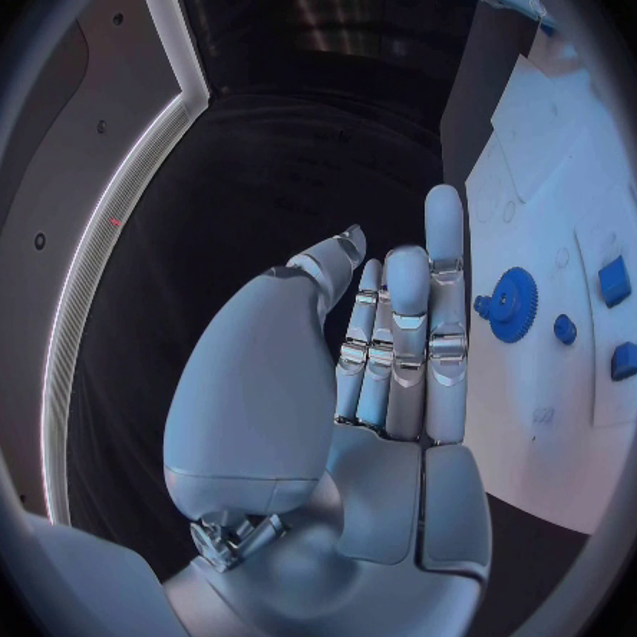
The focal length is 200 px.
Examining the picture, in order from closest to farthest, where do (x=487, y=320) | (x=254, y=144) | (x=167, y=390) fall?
(x=487, y=320), (x=167, y=390), (x=254, y=144)

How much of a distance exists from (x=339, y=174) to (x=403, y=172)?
288 millimetres

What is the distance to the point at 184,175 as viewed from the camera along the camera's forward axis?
30.95 inches

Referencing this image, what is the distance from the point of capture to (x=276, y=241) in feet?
2.156

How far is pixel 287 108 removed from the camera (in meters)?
0.852

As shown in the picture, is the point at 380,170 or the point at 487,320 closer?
the point at 487,320

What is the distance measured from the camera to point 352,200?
682 millimetres

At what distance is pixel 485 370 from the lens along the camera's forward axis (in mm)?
171

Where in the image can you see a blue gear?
(514,306)

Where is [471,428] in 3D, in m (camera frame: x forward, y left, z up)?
(0.168, -0.170, -0.099)

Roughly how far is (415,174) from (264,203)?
2.143ft

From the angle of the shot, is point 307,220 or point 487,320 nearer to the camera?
point 487,320

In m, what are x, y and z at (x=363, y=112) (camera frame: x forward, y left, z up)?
(0.826, -0.249, 0.896)

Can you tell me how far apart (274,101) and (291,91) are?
13.8cm

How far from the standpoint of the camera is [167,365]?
0.585 meters

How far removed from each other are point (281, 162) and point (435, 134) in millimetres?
879

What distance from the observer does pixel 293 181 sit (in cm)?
71.5

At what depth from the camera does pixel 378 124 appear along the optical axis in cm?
80.1
